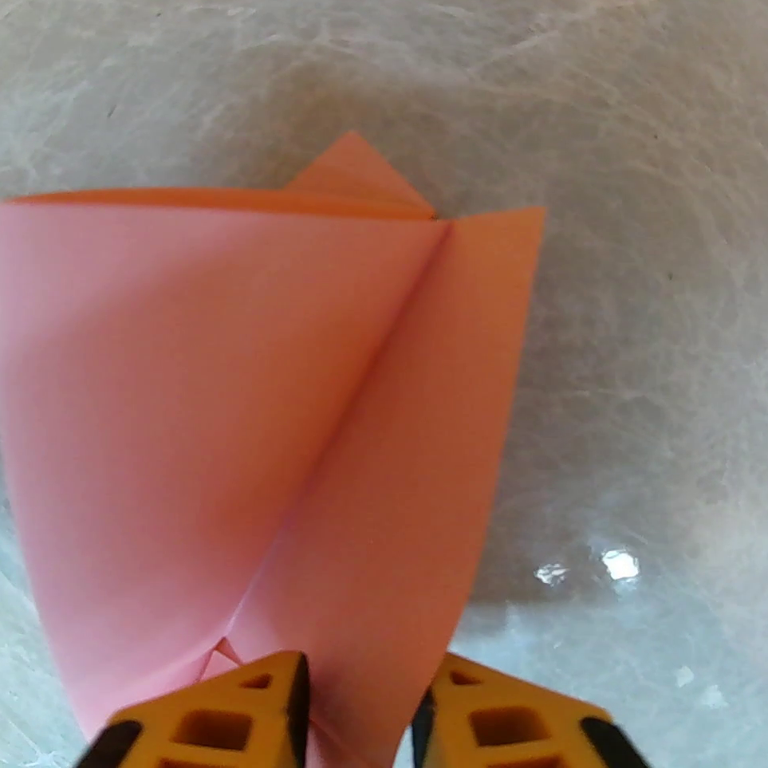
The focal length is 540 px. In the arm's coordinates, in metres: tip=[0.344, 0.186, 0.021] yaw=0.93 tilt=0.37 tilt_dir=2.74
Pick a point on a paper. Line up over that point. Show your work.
Paper: pixel (289, 435)
Going straight down, the gripper lands at: (363, 656)
Error right in the image ~ -0.014 m
Error up in the image ~ 0.041 m
Image right, in the arm's axes = (cos(yaw), sin(yaw)) = (cos(0.93), sin(0.93)) = (0.598, 0.802)
Image up, in the arm's axes = (-sin(yaw), cos(yaw)) = (-0.802, 0.598)
Move = error right * image right + error up * image up = -0.014 * (0.598, 0.802) + 0.041 * (-0.802, 0.598) = (-0.041, 0.013) m
Goal = tip + move = (0.344, 0.186) + (-0.041, 0.013) = (0.303, 0.199) m
Distance to move = sqrt((-0.041)**2 + 0.013**2) = 0.043 m
Already lined up (within 0.02 m)? 0.043 >= 0.02, so no
